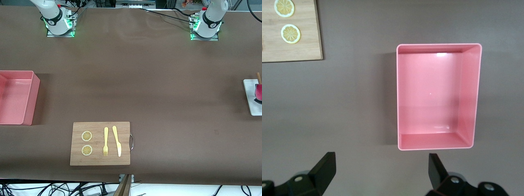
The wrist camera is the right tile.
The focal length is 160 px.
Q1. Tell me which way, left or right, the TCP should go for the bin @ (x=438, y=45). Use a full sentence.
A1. To line up with the bin @ (x=438, y=45), the gripper must shift right.

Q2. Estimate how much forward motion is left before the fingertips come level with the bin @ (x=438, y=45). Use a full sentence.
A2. The axial distance from the jaws to the bin @ (x=438, y=45) is 31 cm.

